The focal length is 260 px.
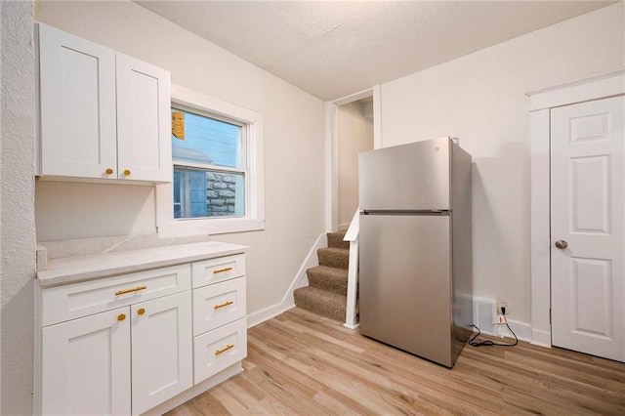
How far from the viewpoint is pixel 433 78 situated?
2.71 meters

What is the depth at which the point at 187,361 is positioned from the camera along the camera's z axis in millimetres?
1506

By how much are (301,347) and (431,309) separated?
3.57 feet

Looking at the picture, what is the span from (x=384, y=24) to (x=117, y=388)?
292 cm

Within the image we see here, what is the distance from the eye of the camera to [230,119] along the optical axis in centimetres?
252

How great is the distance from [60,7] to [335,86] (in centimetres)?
242

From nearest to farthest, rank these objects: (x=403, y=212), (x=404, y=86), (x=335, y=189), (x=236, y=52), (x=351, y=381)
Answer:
(x=351, y=381)
(x=403, y=212)
(x=236, y=52)
(x=404, y=86)
(x=335, y=189)

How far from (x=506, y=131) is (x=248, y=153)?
2450 millimetres

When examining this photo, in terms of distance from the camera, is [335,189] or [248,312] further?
[335,189]

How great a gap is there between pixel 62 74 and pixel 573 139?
134 inches

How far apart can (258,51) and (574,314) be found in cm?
348

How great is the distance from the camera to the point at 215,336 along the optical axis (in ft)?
5.42

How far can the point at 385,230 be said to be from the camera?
212 centimetres

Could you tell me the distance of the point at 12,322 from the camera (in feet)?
3.77

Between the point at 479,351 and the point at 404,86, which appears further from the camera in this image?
the point at 404,86

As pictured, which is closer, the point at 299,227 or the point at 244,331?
the point at 244,331

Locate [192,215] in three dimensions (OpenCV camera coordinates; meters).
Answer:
(-1.06, 0.06, 2.26)

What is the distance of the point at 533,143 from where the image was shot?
2.15 m

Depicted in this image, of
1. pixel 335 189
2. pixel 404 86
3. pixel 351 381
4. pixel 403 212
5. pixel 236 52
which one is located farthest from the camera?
pixel 335 189

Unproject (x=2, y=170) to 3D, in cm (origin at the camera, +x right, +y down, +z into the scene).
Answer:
(-139, -17, 115)

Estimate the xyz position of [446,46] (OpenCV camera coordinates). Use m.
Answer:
(1.24, -1.49, 2.35)

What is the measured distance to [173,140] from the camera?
2129mm

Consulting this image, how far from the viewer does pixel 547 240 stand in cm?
211
